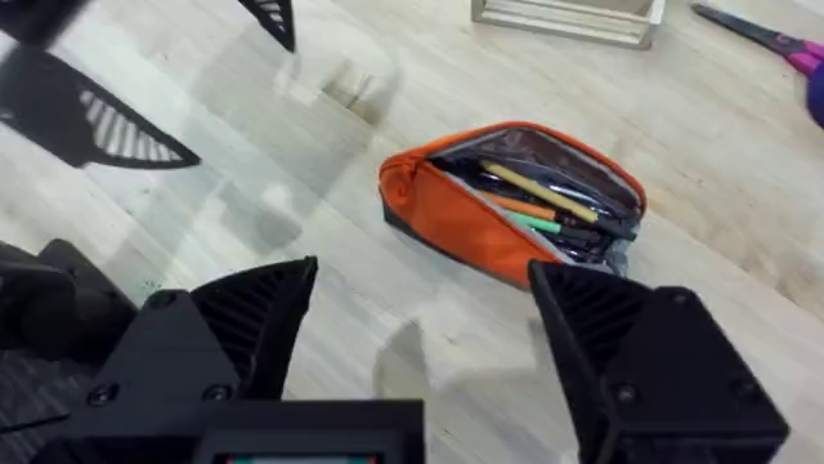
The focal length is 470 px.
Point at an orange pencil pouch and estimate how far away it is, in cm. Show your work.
Pixel: (435, 178)
Endpoints: (400, 153), (627, 244)
Apparent span = √((627 − 400)² + (244 − 153)²) = 245 px
True span ≈ 20.6 cm
Depth = focal length × true span ÷ apparent span = 470 × 20.6 ÷ 245 = 39.5 cm
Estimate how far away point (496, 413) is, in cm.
41.2
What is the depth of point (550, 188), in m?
0.428
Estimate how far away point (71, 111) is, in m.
0.252
